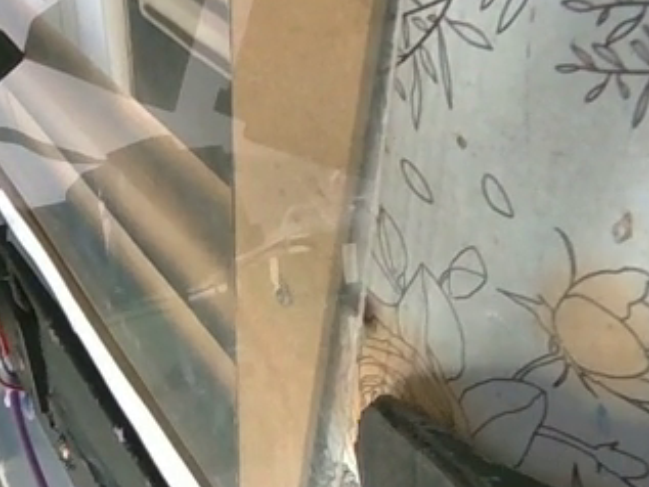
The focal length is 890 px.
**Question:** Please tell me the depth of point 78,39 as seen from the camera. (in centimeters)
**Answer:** approx. 22.2 centimeters

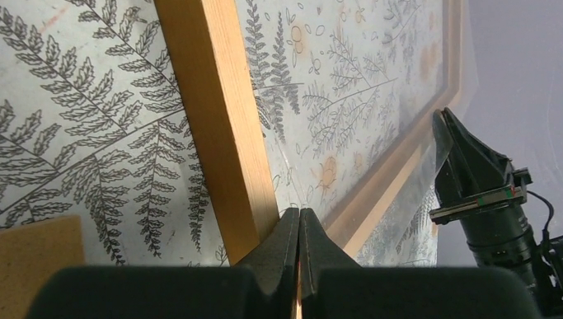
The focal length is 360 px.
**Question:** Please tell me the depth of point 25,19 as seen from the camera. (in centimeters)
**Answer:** approx. 8.8 centimeters

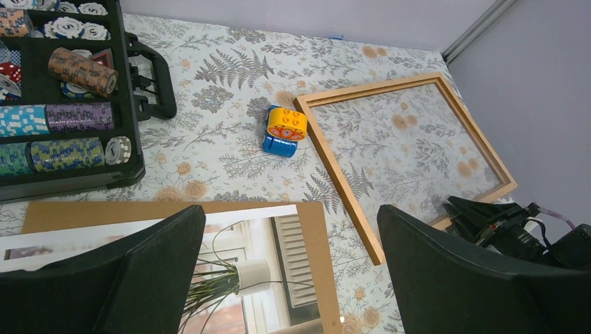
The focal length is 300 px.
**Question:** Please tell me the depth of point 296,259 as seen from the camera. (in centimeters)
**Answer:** approx. 45.4 centimeters

